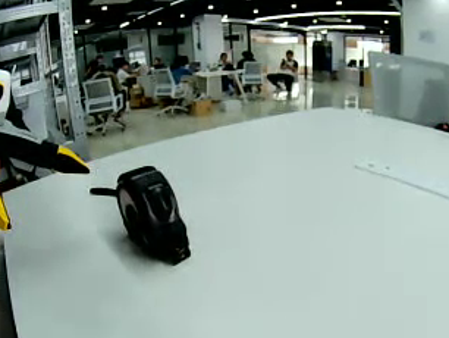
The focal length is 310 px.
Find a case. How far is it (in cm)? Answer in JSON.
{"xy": [153, 213], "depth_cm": 30.4}
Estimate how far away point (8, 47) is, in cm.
156.9
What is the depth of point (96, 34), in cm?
495.4
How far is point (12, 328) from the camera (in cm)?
25.6
